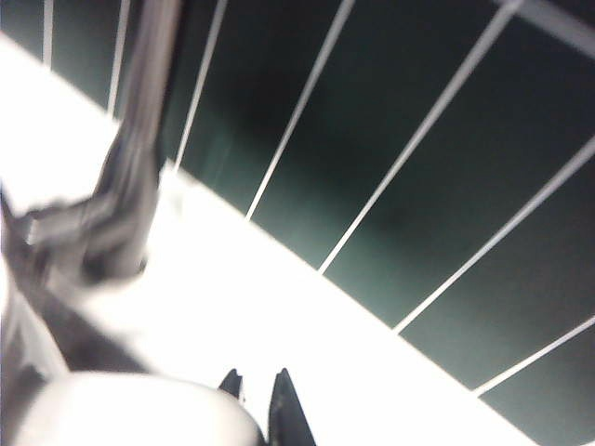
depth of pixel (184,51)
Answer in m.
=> 0.310 m
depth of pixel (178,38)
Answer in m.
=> 0.216 m
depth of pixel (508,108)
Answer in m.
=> 0.229 m
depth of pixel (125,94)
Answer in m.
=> 0.237 m
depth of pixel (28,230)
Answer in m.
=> 0.240 m
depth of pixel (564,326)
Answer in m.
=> 0.270 m
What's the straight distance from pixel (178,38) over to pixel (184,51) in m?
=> 0.102 m
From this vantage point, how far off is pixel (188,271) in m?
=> 0.370 m
